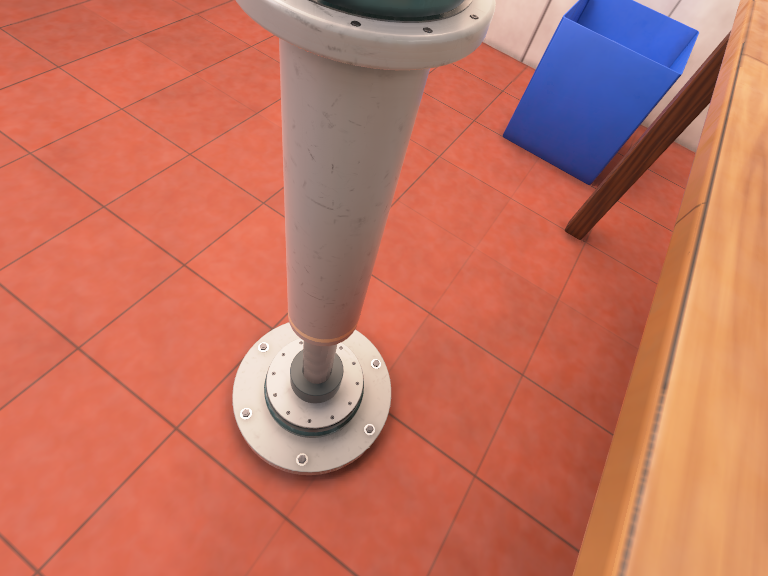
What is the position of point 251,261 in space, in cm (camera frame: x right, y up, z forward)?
(-38.9, 7.8, 120.0)

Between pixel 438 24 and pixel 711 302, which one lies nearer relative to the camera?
pixel 438 24

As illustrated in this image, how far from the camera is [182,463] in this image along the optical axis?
89.9 cm

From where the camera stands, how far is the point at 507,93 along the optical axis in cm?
193.9

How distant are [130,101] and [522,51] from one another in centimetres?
181.3

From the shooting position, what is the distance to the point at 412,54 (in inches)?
9.21

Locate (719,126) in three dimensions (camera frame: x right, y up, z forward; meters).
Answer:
(0.441, 0.212, 0.537)

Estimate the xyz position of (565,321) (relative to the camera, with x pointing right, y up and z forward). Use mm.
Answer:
(574, -106, 1294)

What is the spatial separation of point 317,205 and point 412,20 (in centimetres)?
18.3

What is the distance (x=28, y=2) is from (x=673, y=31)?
8.290ft

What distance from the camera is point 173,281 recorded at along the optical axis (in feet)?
3.681

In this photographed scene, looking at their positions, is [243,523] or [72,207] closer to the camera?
[243,523]

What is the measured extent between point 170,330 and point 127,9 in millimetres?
1566

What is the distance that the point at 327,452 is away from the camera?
3.023 feet

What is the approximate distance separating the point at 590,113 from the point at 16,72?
2.044m

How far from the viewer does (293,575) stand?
83.1 cm

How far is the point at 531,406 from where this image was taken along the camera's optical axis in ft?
3.675

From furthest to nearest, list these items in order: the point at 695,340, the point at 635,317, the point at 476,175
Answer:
the point at 476,175
the point at 635,317
the point at 695,340

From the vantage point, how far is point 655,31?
156.4 centimetres

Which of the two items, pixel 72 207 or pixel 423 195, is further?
pixel 423 195

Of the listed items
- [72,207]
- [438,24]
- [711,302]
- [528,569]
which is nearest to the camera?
[438,24]

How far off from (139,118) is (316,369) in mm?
1206

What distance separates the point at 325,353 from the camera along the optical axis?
0.741 metres
